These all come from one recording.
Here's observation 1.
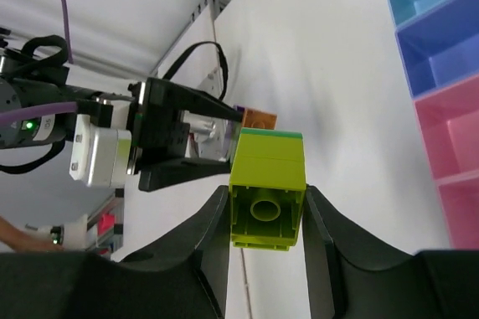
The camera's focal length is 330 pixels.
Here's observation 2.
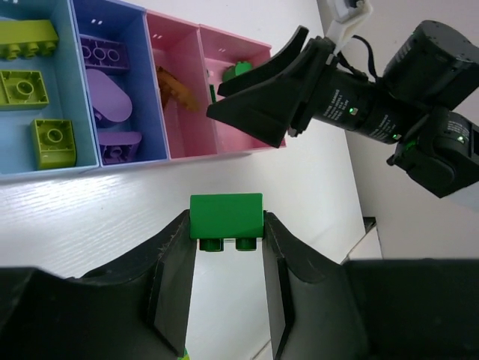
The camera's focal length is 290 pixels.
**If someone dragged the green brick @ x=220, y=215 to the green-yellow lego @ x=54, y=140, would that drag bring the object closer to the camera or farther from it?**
Farther.

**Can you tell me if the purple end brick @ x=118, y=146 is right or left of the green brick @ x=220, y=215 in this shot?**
Left.

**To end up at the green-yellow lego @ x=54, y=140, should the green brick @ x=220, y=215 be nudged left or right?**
Left.

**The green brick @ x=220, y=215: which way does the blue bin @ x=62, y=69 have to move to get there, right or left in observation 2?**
Right.

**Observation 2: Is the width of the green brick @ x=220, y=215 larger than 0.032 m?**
Nope.

